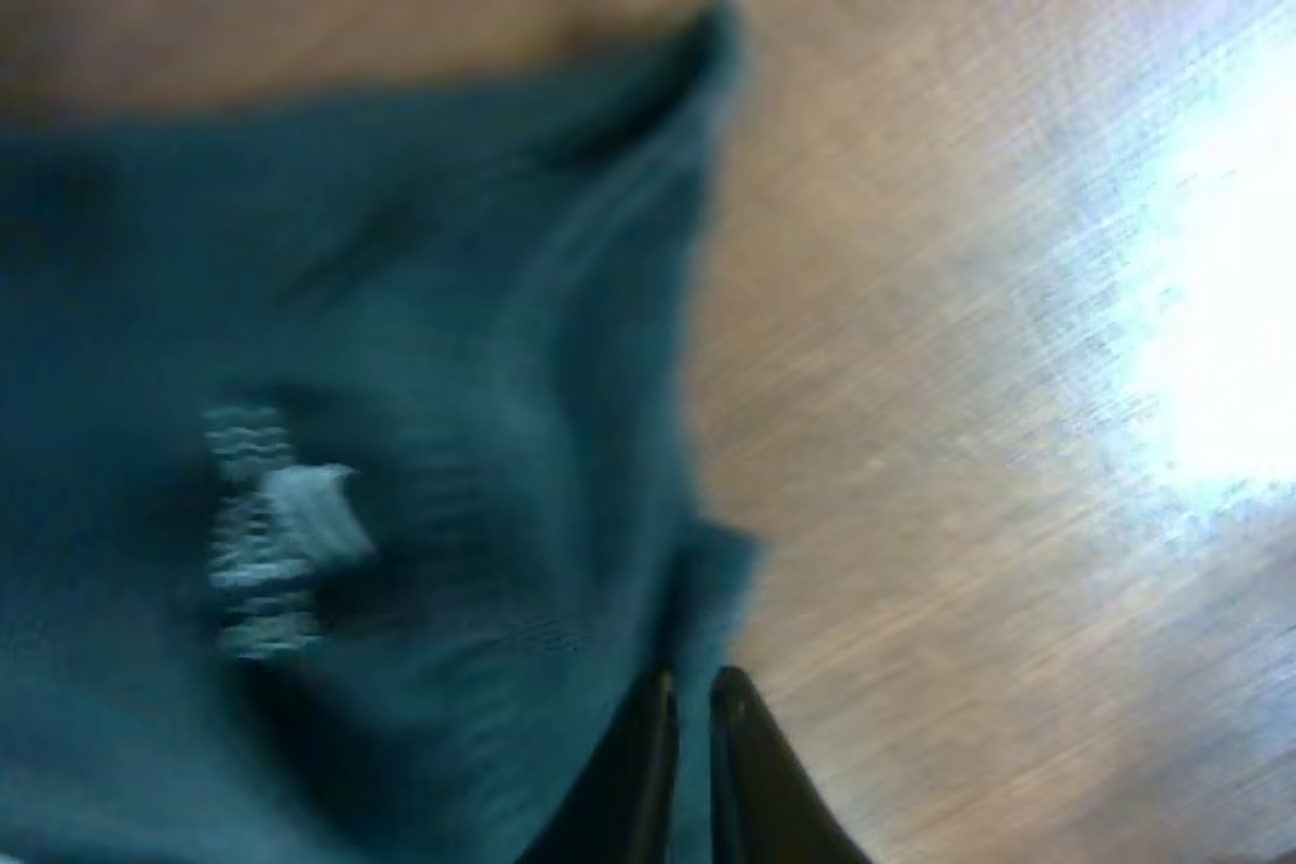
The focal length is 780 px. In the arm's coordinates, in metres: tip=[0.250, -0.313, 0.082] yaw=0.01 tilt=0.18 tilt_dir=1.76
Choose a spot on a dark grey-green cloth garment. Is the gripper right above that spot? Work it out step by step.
Dark grey-green cloth garment: at (375, 267)
Where the gripper would land: (709, 471)
Gap right in the picture ≈ -0.070 m
Gap up in the picture ≈ 0.048 m
Picture right, in the arm's axes = (cos(yaw), sin(yaw)) = (cos(0.01), sin(0.01)) = (1.000, 0.010)
Picture up, in the arm's axes = (-sin(yaw), cos(yaw)) = (-0.010, 1.000)
Move = gap right × picture right + gap up × picture up = -0.070 × (1.000, 0.010) + 0.048 × (-0.010, 1.000) = (-0.070, 0.047) m
Goal = tip + move = (0.250, -0.313) + (-0.070, 0.047) = (0.180, -0.266) m
Length of the move = √((-0.070)² + 0.047²) = 0.084 m
Lined up (within 0.02 m)? 0.084 ≥ 0.02, so no
